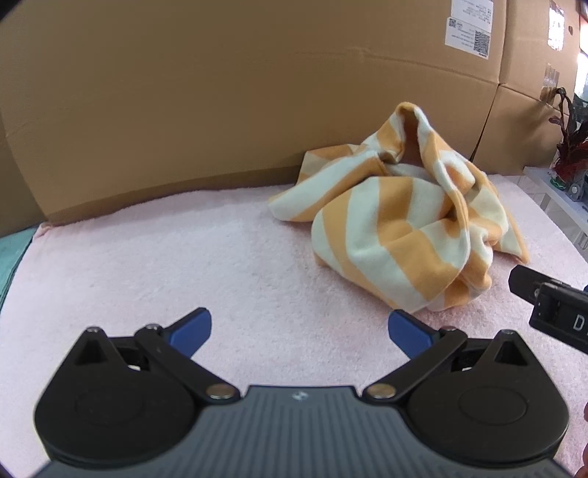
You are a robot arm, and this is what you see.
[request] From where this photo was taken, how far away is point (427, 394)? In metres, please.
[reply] ~0.056 m
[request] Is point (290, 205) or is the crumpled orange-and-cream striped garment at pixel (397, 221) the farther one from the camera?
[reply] point (290, 205)
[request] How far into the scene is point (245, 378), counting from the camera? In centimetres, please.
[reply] ~16.7 cm
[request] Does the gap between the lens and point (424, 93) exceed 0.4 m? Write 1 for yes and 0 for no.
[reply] 0
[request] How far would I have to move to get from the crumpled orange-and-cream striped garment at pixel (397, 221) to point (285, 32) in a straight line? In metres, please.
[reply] ~0.207 m
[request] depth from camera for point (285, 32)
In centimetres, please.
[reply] ~20.4 cm
